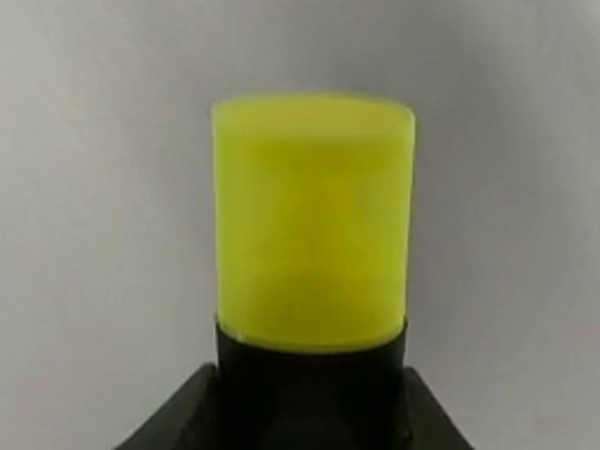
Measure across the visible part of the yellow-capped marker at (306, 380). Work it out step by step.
Physical size ≈ 2.6 cm
Edges: (221, 380), (399, 380)
Size in pixels = 399 - 221 = 178 px
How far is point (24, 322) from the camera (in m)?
0.270
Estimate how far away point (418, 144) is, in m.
0.226
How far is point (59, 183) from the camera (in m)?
0.249
